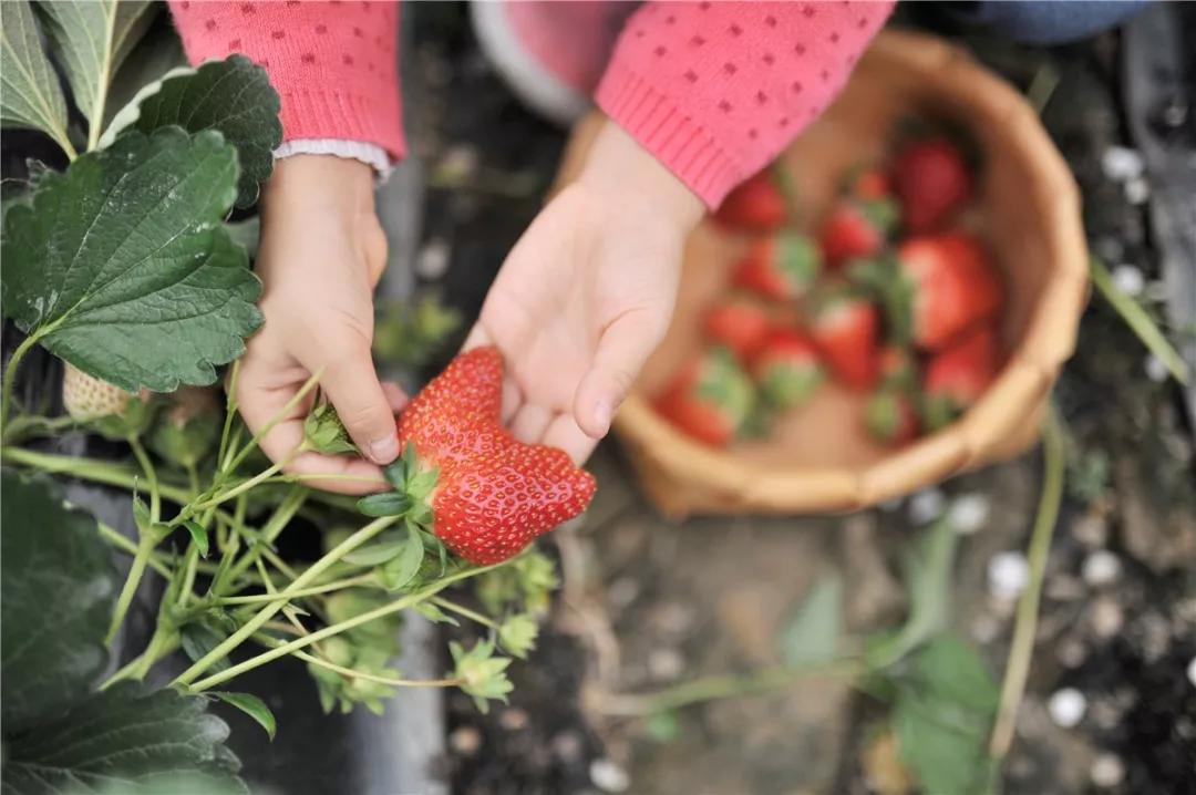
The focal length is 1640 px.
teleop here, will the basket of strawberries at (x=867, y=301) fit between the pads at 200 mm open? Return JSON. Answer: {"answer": false}
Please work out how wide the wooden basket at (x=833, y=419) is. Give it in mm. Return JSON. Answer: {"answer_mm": 247}
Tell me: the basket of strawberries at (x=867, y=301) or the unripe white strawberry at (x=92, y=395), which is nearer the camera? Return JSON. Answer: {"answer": "unripe white strawberry"}
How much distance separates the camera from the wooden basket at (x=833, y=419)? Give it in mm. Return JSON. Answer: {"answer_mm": 805}
